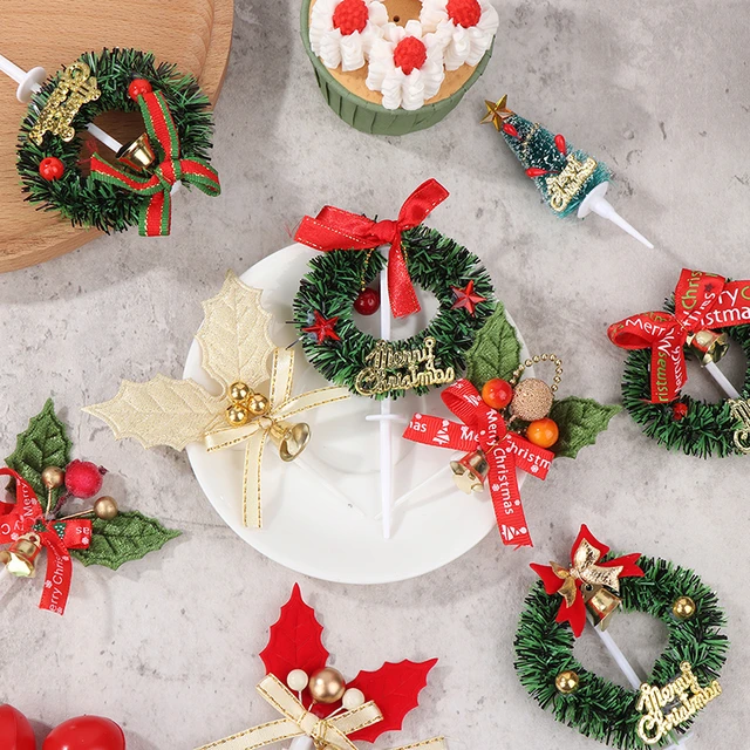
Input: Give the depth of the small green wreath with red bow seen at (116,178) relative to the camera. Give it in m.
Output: 0.43 m
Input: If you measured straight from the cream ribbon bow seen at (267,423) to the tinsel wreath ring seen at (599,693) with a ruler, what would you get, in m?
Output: 0.15 m
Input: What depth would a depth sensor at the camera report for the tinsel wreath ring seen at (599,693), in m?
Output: 0.46 m
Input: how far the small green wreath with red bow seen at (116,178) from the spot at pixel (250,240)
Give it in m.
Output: 0.07 m
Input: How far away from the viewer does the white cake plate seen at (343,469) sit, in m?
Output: 0.48 m
